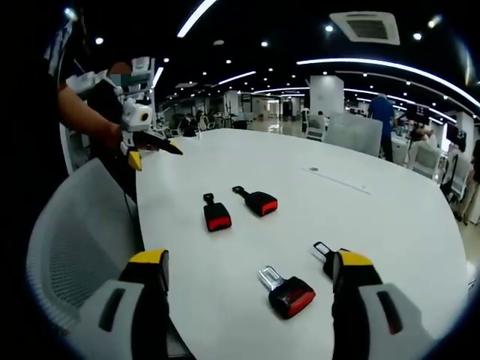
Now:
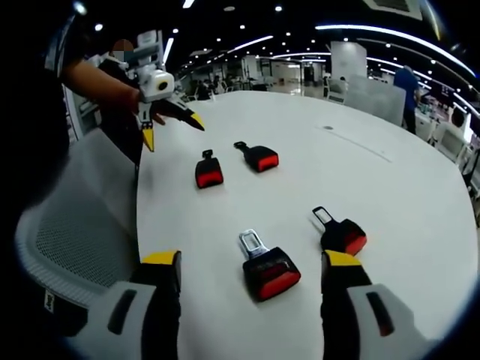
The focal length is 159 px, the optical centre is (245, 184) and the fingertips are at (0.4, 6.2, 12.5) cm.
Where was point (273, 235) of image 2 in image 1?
[285, 268]
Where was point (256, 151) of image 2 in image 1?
[256, 197]
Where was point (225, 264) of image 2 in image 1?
[250, 296]
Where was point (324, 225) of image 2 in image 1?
[324, 256]
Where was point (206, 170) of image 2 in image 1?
[215, 215]
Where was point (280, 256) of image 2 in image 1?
[298, 282]
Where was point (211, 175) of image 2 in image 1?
[221, 219]
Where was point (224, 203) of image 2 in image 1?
[236, 245]
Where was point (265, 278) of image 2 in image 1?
[291, 299]
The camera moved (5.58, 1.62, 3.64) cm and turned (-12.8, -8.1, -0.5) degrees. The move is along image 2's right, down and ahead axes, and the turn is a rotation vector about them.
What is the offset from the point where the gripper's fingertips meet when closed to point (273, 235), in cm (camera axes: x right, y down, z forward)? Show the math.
Match in image 1: (285, 268)
Lens distortion: too large to triangulate
Depth ≈ 19.5 cm
Right of the camera ≈ 3.6 cm
Down from the camera ≈ 6.5 cm
From the fingertips = (right, down, depth) − fingertips = (3.6, 6.5, 19.5) − (0.4, 6.2, 12.5) = (3.2, 0.3, 7.0) cm
Between the fingers? no
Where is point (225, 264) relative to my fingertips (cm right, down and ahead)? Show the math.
Match in image 1: (250, 296)
Lens distortion: noticeable, but triangulation still works here
Corrected for the turn = (250, 296) rotated by (12.8, 8.1, 0.5) degrees = (270, 251)
Shift in x = 270 − 225 = 45 px
Pixels from centre = 270 − 245 = 25 px
Depth = (focal length × move right − pixels from centre × move ahead) / shift = (159 × 5.58 − 25 × 3.64) / 45 = (887.22 − 91) / 45 = 796.22 / 45 = 17.7 cm
Right of the camera ≈ -2.5 cm
Down from the camera ≈ 9.9 cm
From the fingertips = (right, down, depth) − fingertips = (-2.5, 9.9, 17.7) − (0.4, 6.2, 12.5) = (-2.9, 3.7, 5.2) cm
Between the fingers? no
